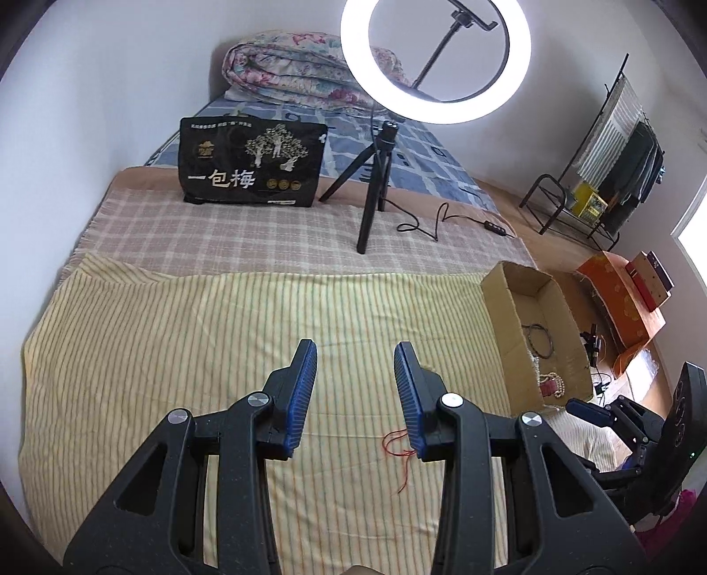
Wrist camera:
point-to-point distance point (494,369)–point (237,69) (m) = 1.14
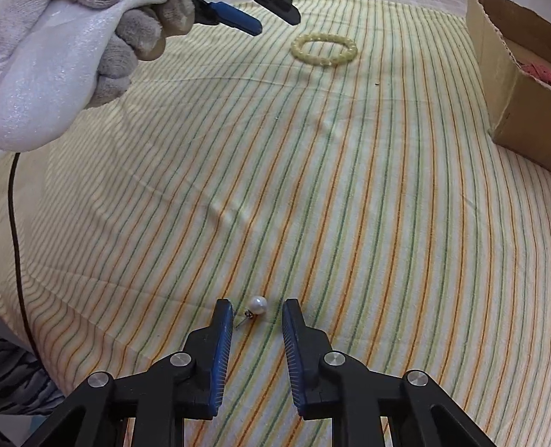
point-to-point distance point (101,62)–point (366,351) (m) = 0.18
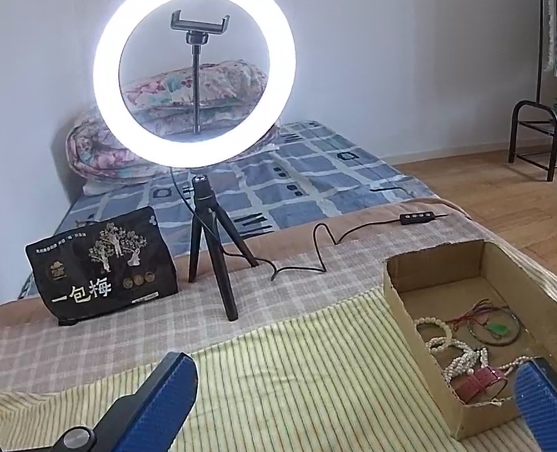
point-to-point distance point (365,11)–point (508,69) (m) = 0.97
